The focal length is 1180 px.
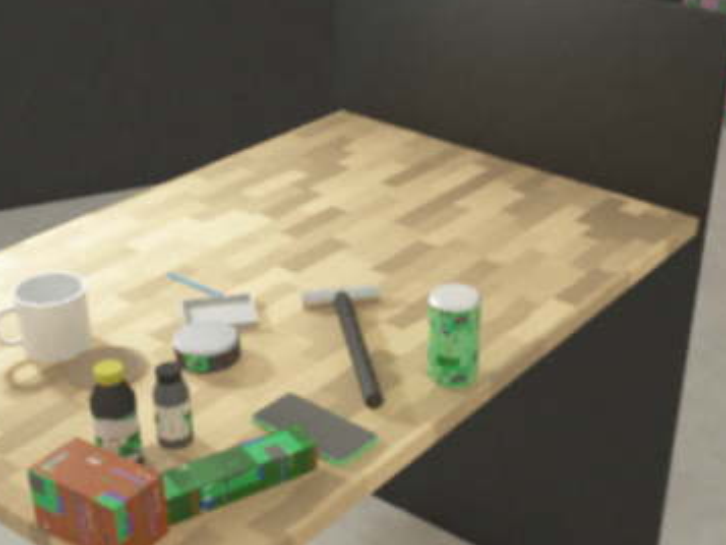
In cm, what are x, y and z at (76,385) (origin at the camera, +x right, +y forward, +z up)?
(-35.7, 152.4, -14.2)

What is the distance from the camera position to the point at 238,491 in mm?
1314

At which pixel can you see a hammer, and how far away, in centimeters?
(352, 332), 158.3 centimeters

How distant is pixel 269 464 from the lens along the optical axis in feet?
4.335

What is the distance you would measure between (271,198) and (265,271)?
0.260 metres

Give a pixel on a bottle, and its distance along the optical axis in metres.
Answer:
(171, 407), 1.376 metres

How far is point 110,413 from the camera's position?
1.322 m

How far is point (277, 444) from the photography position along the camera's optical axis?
4.416 feet

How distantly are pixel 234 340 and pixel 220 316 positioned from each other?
0.409 feet

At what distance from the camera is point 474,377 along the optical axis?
150.9 cm

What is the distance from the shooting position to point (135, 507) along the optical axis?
1.216 metres

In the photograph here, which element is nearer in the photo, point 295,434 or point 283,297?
point 295,434

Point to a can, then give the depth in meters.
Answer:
[454, 336], 1.464 meters

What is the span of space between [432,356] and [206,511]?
35.7 centimetres

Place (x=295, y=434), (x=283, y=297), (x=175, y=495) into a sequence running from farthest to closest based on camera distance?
(x=283, y=297) > (x=295, y=434) > (x=175, y=495)

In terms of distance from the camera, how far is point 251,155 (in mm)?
2181

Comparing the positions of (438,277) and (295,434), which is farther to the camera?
(438,277)

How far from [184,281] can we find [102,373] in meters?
0.452

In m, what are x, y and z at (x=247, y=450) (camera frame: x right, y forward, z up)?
(-0.129, 1.337, -0.199)

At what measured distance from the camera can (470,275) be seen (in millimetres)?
1774
